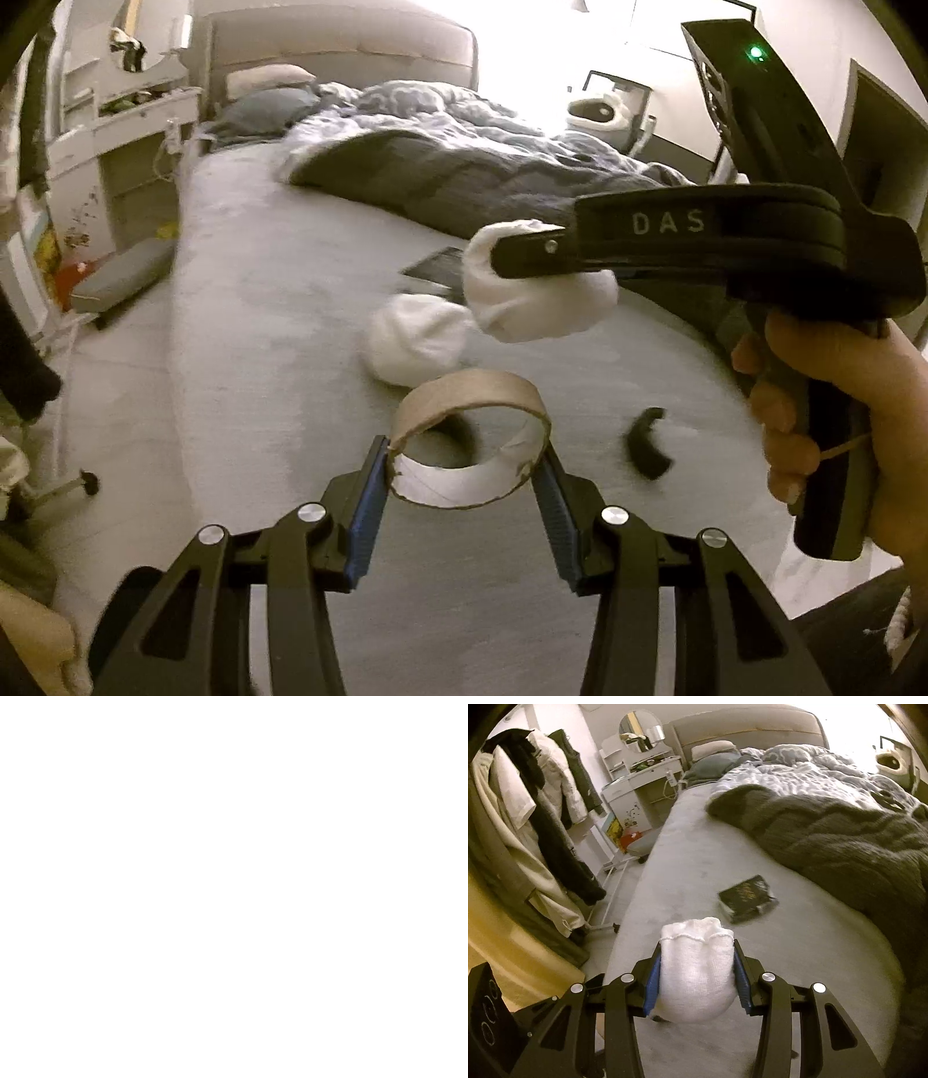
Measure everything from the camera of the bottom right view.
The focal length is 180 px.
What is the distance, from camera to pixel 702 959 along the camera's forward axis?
0.097m

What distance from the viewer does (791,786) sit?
50.4 cm

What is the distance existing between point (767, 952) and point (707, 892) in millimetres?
140

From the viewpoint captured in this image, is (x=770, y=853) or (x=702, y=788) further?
(x=702, y=788)

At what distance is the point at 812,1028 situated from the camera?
0.045 metres

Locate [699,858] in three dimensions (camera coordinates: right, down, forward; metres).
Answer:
(0.003, -0.082, 0.366)

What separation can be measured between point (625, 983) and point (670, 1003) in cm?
2.9

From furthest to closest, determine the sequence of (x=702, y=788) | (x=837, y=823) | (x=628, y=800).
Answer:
(x=628, y=800)
(x=702, y=788)
(x=837, y=823)

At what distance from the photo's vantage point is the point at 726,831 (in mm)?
410

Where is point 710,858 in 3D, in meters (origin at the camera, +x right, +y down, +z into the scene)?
(0.026, -0.080, 0.353)

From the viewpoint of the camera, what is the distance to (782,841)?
262 millimetres

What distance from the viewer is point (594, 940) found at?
3.041 ft

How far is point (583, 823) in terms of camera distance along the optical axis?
0.923m

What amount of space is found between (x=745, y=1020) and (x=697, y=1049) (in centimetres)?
6.1

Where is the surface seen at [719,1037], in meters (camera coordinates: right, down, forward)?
(0.022, 0.145, 0.140)

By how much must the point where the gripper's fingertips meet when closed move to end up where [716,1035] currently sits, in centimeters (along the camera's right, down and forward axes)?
(1.7, 10.7, 1.3)

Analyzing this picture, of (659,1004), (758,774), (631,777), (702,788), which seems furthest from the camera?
(631,777)

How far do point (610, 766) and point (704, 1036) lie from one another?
2.083 m

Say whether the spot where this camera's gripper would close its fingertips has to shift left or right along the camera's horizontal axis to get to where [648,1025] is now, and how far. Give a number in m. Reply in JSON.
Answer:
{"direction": "left", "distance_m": 0.062}

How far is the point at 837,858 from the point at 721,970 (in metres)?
0.217

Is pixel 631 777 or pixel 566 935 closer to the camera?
pixel 566 935

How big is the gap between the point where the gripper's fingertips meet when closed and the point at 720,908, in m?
0.135

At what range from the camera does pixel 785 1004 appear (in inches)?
2.17

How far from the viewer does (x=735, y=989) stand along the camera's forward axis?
0.090m

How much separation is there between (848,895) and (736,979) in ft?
0.663

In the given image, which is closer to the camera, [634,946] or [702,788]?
[634,946]

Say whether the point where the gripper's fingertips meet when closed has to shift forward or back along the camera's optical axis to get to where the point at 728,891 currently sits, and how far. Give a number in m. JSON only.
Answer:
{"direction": "forward", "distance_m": 0.124}
